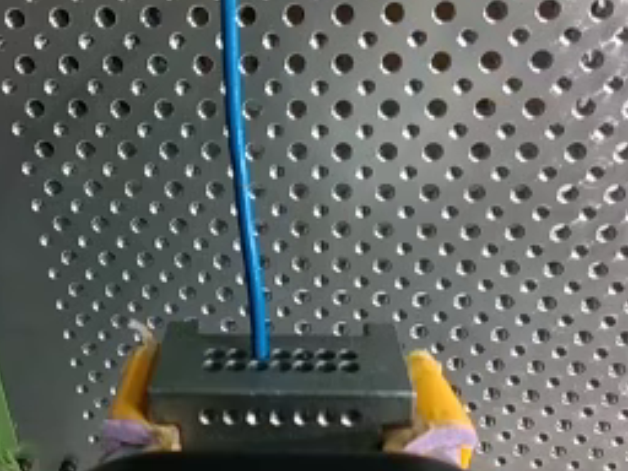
[request] distance camera pixel (x=337, y=160)
[millimeters]
[reply] 338
[request] pixel (x=607, y=172) or pixel (x=258, y=408) nearer to camera
[reply] pixel (x=258, y=408)
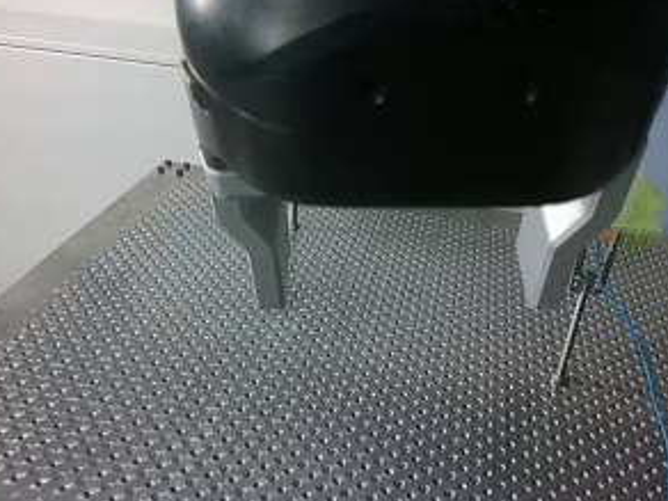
[request] distance camera the post near (x=573, y=325)
[millimeters]
[reply] 658
[request] pixel (x=165, y=99) or pixel (x=659, y=202) nearer to camera
[reply] pixel (x=659, y=202)
